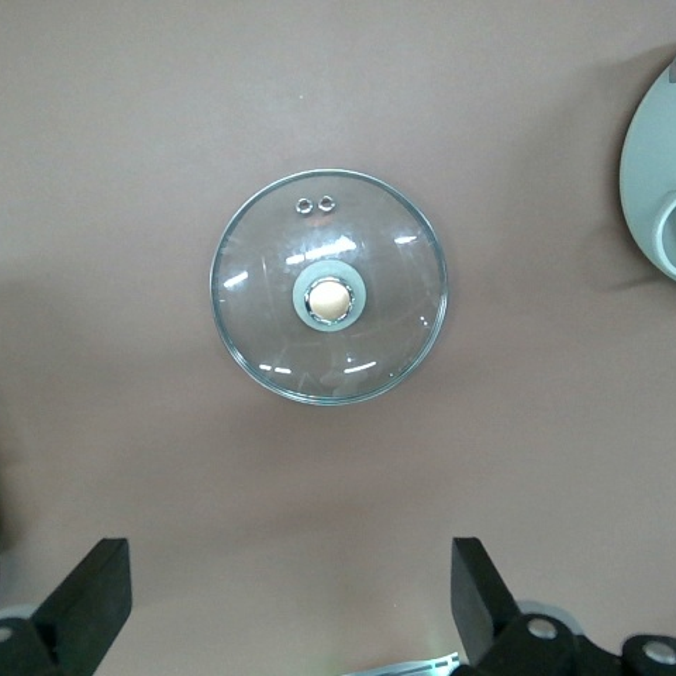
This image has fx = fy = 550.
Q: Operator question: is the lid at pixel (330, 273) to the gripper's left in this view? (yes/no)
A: no
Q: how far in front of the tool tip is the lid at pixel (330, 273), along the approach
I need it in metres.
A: Roughly 0.368m ahead of the tips.
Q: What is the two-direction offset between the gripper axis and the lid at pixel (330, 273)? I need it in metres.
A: It's 0.013m right and 0.097m up in the gripper's frame.
